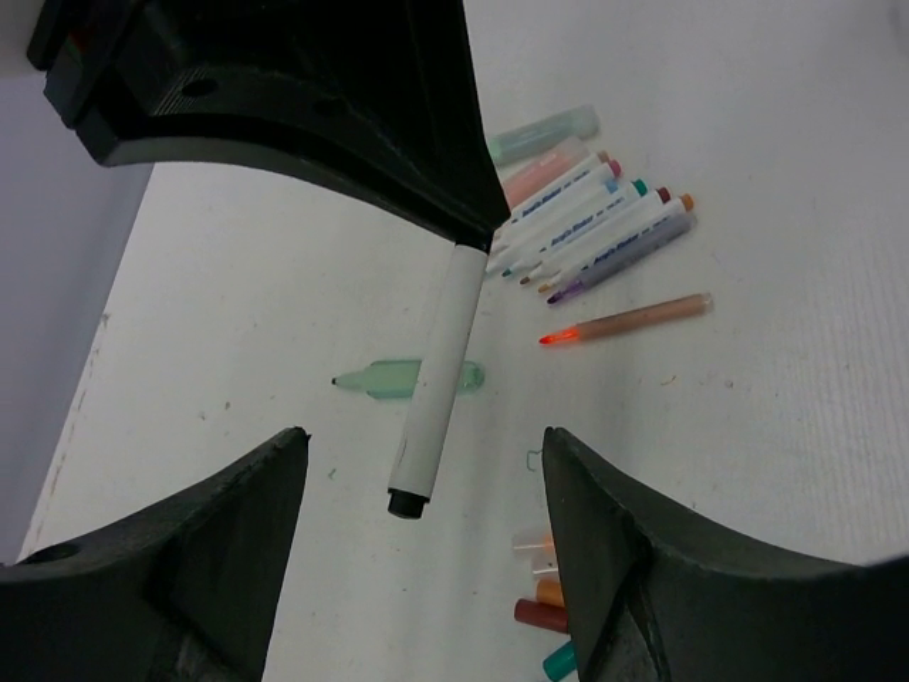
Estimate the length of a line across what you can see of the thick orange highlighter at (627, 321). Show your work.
Actual size ≈ 10.4 cm
Edge pixels: (542, 343), (711, 301)
Apparent size = √((711 − 542)² + (343 − 301)²) = 174 px
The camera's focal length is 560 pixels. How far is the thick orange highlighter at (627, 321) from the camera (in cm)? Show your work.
Distance from the camera = focal length × actual size ÷ apparent size = 560 × 10.4 ÷ 174 = 33.5 cm
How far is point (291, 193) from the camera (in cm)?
51.4
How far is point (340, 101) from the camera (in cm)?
13.8
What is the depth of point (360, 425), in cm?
39.8
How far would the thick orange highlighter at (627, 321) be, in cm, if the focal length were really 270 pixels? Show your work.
Distance from the camera = focal length × actual size ÷ apparent size = 270 × 10.4 ÷ 174 = 16.1 cm
